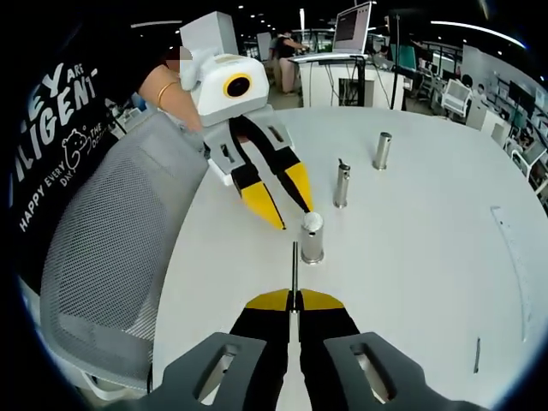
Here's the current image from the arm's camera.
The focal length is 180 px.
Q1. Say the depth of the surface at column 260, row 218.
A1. 239 mm.

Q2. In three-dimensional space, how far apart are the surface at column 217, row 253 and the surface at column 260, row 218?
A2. 72 mm.

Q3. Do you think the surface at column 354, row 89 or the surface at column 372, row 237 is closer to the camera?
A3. The surface at column 372, row 237.

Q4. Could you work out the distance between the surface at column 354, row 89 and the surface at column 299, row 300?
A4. 2912 mm.

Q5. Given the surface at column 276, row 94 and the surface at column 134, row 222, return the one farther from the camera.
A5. The surface at column 276, row 94.

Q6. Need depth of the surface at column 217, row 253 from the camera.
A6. 212 mm.

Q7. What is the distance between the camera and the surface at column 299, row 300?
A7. 99 mm.

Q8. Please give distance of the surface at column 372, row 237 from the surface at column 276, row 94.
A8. 3915 mm.

